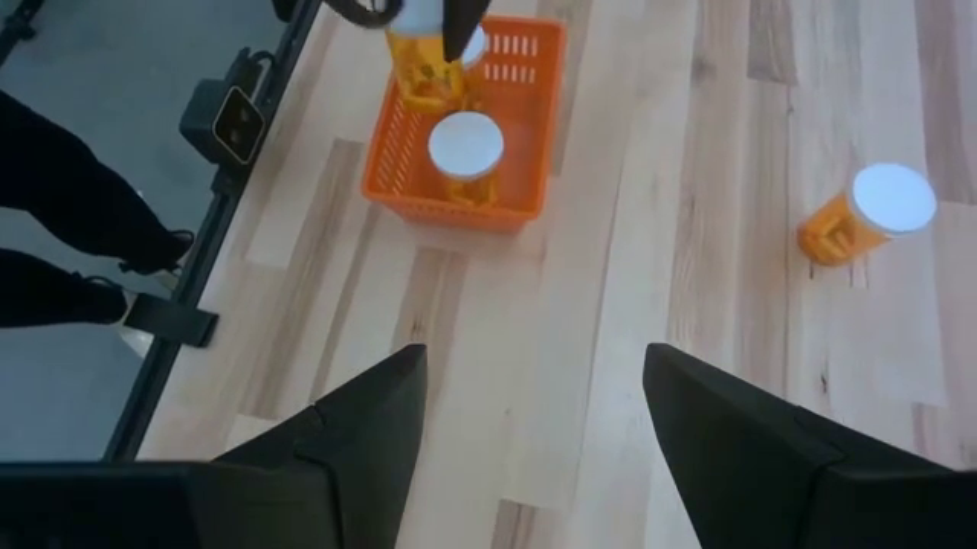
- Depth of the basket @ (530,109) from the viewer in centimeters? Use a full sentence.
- The z-distance from the camera to the basket @ (530,109) is 38.4 centimeters.
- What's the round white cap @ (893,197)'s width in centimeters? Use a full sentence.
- The span of the round white cap @ (893,197) from edge to edge is 4.3 centimeters.
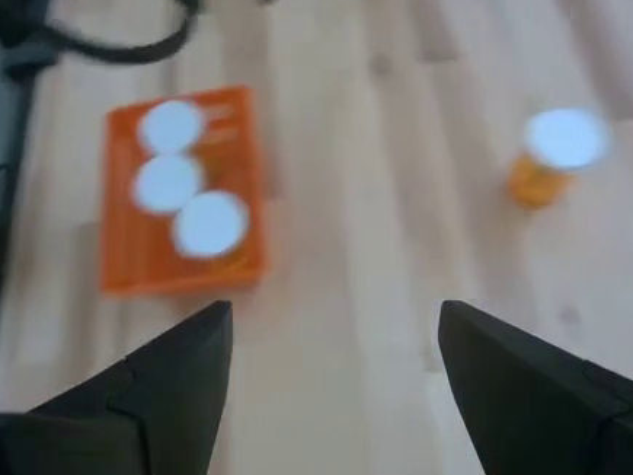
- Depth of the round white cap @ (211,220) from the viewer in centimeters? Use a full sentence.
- The z-distance from the camera to the round white cap @ (211,220) is 30.3 centimeters.
